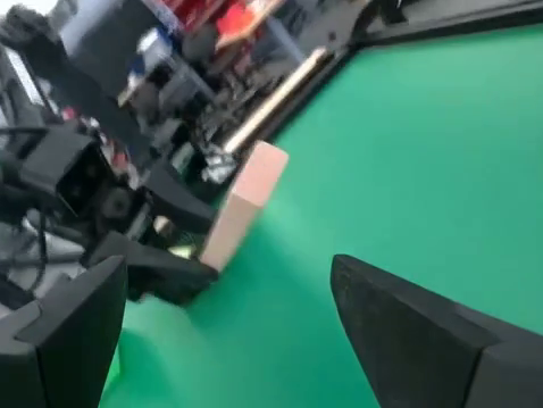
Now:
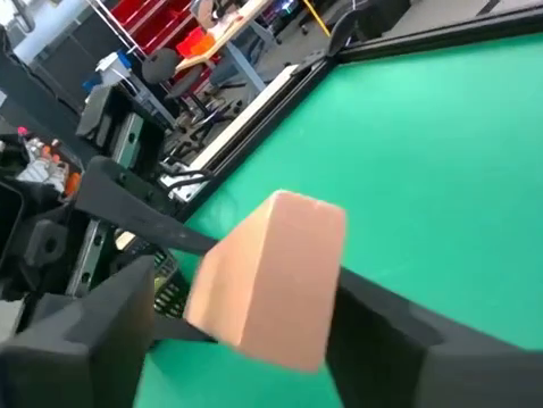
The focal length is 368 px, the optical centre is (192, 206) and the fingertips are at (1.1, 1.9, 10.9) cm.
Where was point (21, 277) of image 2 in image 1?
[94, 224]
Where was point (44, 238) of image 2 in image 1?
[117, 200]
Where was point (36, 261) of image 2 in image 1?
[108, 214]
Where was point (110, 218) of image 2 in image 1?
[162, 196]
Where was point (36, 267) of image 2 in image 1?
[107, 218]
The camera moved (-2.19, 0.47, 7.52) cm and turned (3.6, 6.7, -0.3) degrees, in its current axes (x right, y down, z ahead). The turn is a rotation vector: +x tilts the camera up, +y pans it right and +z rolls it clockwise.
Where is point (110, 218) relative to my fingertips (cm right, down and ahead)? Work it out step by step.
In image 1: (162, 196)
Lens distortion: small
Corrected for the turn = (162, 196) rotated by (-3.6, -6.7, 0.3) degrees = (118, 219)
Disparity in x = 118 - 110 = 8 px, too small to triangulate
Depth by eye ≈ 17.4 cm
Right of the camera = (x - centre x) * depth / focal length = (110 - 192) * 17.4 / 368 = -3.9 cm
Down from the camera = (y - centre y) * depth / focal length = (218 - 206) * 17.4 / 368 = 0.6 cm
Offset = (right, down, depth) - fingertips = (-3.9, 0.6, 17.4) - (1.1, 1.9, 10.9) = (-5.0, -1.3, 6.5) cm
Is that point where the fingertips would close? no
